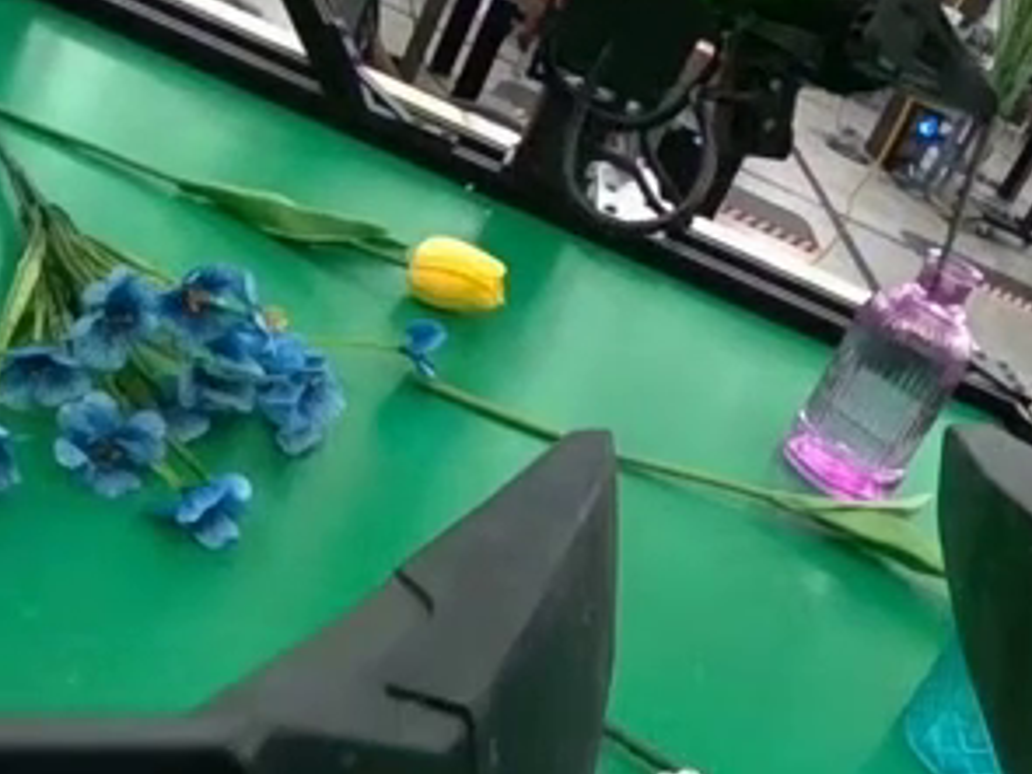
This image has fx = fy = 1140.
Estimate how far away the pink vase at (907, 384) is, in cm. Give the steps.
Real size: about 6.0 cm
Opposite edges: (841, 346), (944, 406)
Size in the image = sqrt((944 - 841)^2 + (406 - 346)^2) = 119 px
Distance from the camera = focal length * real size / size in the image = 1140 * 6.0 / 119 = 57.5 cm
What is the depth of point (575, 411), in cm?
53.6
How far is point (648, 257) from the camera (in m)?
0.782
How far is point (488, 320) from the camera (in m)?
0.582
